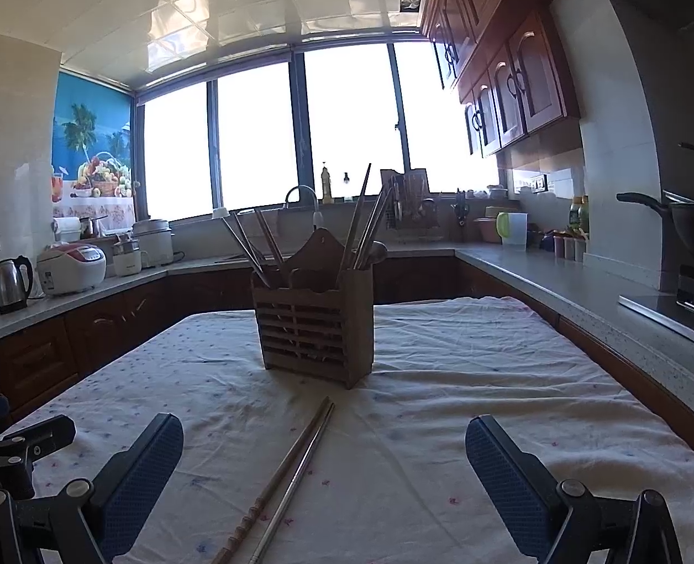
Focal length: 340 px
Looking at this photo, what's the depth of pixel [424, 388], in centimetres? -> 37 centimetres.
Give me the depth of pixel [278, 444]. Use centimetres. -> 28 centimetres.
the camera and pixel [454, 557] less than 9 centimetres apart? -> No.
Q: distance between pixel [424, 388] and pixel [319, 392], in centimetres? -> 12 centimetres.
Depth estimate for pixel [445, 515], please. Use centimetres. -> 18 centimetres.
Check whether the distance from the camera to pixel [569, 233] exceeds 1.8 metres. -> No.
